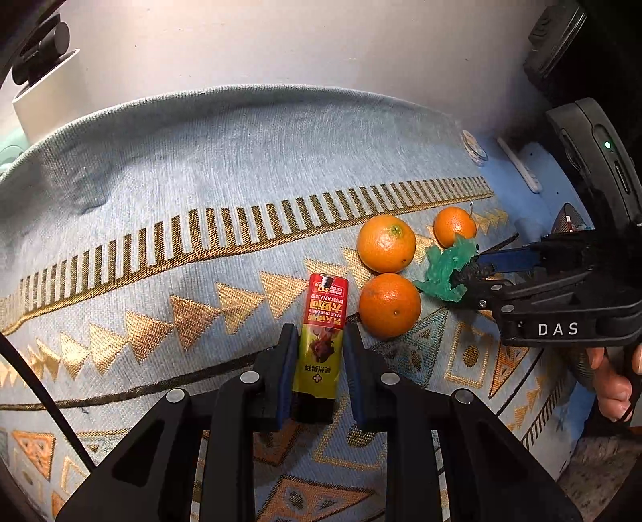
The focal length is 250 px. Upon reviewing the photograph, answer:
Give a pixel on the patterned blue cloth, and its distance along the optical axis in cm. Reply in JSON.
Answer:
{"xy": [201, 181], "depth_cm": 13.7}

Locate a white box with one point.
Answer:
(44, 88)

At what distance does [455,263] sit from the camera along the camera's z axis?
0.453 ft

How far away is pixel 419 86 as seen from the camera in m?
0.208

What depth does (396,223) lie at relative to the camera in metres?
0.136

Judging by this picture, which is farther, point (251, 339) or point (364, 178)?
point (364, 178)

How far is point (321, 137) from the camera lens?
0.177 meters

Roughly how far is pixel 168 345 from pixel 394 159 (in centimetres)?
22.9

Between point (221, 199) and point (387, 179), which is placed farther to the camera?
point (387, 179)

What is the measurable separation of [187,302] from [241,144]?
0.359ft

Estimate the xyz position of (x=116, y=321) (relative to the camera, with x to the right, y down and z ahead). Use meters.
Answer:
(-0.104, 0.027, 0.093)

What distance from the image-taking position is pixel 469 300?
0.412ft

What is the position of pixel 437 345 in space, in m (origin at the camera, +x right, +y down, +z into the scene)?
(0.081, 0.053, 0.148)

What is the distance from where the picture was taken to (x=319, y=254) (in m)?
0.152

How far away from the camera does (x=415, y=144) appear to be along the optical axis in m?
0.225

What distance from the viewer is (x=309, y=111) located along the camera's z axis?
0.519ft

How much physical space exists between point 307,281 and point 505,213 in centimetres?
27.1

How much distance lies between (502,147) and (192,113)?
51.2 centimetres

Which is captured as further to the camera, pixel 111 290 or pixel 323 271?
pixel 323 271

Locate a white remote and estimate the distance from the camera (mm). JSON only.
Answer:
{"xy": [520, 169], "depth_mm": 321}
